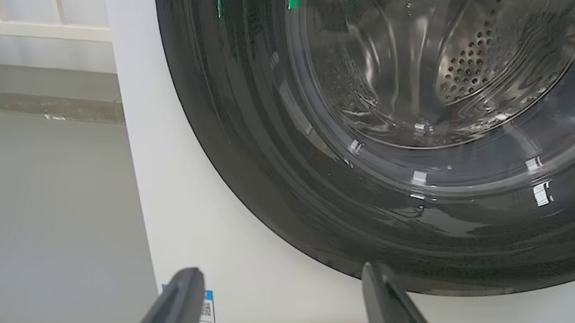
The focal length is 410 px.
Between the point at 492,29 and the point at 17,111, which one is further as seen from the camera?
the point at 17,111

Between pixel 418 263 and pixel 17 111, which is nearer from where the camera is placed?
pixel 418 263

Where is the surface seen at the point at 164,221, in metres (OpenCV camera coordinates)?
(-0.132, 0.065, 0.445)

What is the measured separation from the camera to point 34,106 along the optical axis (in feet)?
3.989

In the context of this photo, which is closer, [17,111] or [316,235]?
[316,235]

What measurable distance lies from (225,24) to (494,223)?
27.8cm

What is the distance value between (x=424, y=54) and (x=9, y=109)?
1260mm

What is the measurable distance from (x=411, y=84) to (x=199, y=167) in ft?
0.698

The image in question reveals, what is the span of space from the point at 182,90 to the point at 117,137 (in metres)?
0.868

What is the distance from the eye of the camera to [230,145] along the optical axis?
0.350m

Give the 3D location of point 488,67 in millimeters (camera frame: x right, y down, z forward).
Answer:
(178, -84, 375)

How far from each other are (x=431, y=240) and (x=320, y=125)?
144 mm

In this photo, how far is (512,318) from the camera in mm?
471

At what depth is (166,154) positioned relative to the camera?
1.316 ft

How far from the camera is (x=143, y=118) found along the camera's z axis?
384mm

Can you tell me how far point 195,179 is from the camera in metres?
0.412

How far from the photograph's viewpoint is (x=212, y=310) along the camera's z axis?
0.506m

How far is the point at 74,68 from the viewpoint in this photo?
132.7 cm

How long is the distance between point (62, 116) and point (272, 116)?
1.071m

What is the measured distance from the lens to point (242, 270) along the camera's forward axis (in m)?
0.470

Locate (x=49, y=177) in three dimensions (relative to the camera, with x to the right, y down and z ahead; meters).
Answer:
(-0.534, 0.037, 0.939)

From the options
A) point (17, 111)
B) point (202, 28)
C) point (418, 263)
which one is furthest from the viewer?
point (17, 111)

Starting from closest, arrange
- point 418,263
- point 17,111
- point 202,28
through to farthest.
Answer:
point 202,28, point 418,263, point 17,111
